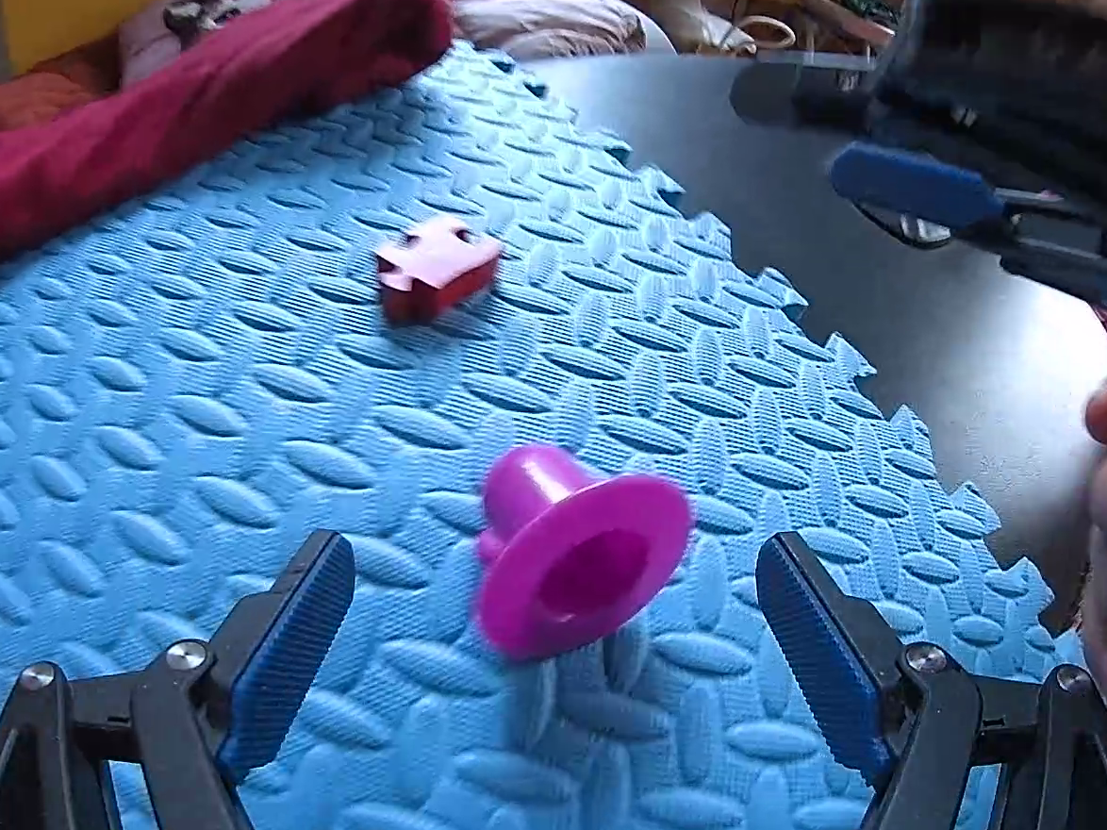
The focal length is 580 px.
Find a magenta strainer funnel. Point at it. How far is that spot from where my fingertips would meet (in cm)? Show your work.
Where the fingertips would meet: pixel (552, 525), depth ~ 13.1 cm
Magenta strainer funnel: pixel (629, 522), depth ~ 12.4 cm
Ahead = object depth - fingertip depth = 12.4 - 13.1 = -0.7 cm
Right of the fingertips ~ 1.7 cm
Down from the fingertips ~ -0.2 cm
Total distance = sqrt(ahead**2 + right**2 + down**2) = sqrt((-0.7)**2 + 1.7**2 + (-0.2)**2) = 1.8 cm
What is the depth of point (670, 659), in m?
0.144
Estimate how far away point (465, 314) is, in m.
0.212
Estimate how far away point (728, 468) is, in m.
0.189
